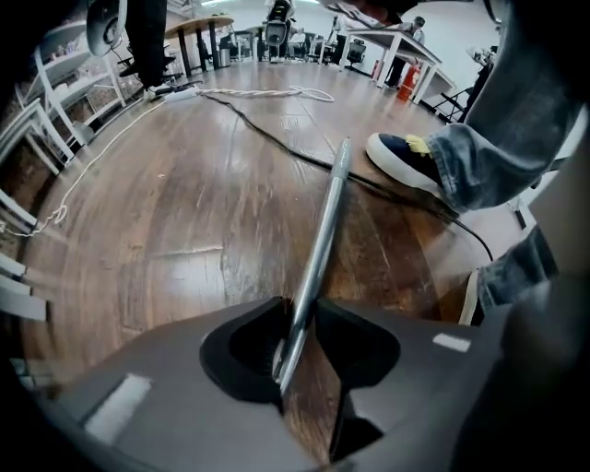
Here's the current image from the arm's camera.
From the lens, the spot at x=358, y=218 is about 15.9 cm away.
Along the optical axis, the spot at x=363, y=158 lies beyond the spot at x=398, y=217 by 5.1 cm.
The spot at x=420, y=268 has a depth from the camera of 13.6 cm.
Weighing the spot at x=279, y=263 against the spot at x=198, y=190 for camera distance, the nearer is the spot at x=279, y=263.
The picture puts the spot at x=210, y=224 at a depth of 14.4 cm.
